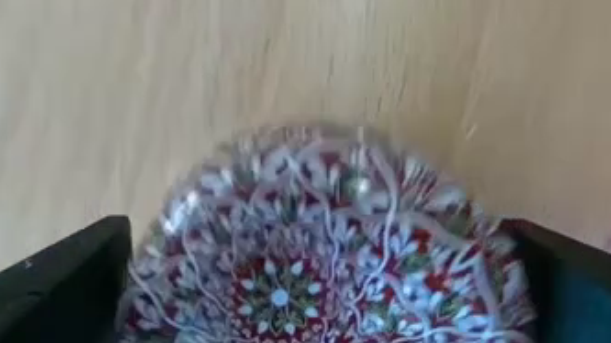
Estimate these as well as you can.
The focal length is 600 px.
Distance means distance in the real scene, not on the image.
The estimated distance from the spot at (384, 314) to the spot at (24, 270) is 49 millimetres.
The distance from the camera to the spot at (586, 239) is 124 millimetres.
The distance from the camera to the spot at (384, 314) is 79 millimetres.
The depth at the spot at (540, 255) is 96 millimetres.
As the crow flies, the spot at (160, 43) to the spot at (90, 68) is 14 millimetres.
The spot at (24, 270) and the spot at (90, 68) differ in depth, and the closer of them is the spot at (24, 270).
Measured from the camera, the spot at (255, 332) is 79 millimetres away.
Seen from the camera, the spot at (160, 43) lies at a depth of 108 millimetres.
